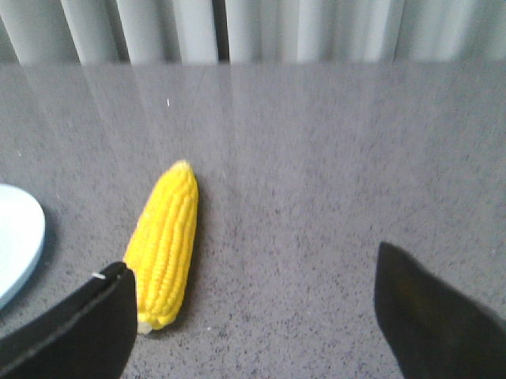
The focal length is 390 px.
Operator: Estimate how much forward motion is left before the fingertips come level with the plate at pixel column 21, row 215.
A: 9 in
B: 5 in
C: 3 in
Robot: A: 9 in
Operator: Which direction and how far sideways to align the fingertips with the corn?
A: 3 in to the left
B: 3 in to the right
Robot: A: 3 in to the left
Operator: how far ahead along the gripper direction is the corn
A: 6 in
B: 4 in
Robot: A: 6 in
